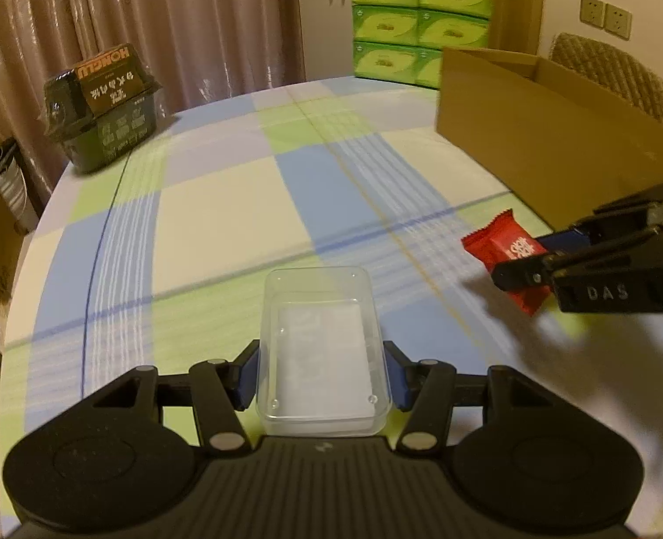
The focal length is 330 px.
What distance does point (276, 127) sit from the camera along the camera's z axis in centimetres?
44.2

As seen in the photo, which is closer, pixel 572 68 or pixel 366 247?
pixel 366 247

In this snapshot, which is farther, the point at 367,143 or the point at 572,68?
the point at 572,68

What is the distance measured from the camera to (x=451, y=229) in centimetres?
28.9

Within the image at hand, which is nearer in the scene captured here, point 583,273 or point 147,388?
point 147,388

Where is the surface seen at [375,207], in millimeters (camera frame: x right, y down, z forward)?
(43, -59, 311)

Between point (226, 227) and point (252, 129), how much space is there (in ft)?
0.724

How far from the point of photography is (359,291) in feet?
0.541

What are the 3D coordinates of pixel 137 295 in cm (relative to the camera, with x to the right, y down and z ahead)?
(-16.7, 2.3, 24.7)

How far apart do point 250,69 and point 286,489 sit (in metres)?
1.528

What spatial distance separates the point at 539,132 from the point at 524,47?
0.795 m

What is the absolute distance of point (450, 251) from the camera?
271 millimetres

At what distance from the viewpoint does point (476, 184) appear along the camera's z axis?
1.106 ft

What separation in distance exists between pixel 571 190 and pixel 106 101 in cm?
58.5

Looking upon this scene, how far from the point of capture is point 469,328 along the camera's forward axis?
219 mm

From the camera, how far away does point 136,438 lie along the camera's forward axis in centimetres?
5.3

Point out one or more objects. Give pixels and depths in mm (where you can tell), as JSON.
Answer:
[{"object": "open cardboard box", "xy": [546, 133], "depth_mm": 245}, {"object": "red candy packet", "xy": [504, 249], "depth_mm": 188}, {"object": "dark green packaged food tub", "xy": [106, 106], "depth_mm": 349}, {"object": "clear plastic tray", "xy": [322, 344]}, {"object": "checked tablecloth", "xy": [225, 216], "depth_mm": 311}]

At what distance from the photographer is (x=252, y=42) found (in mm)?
1123
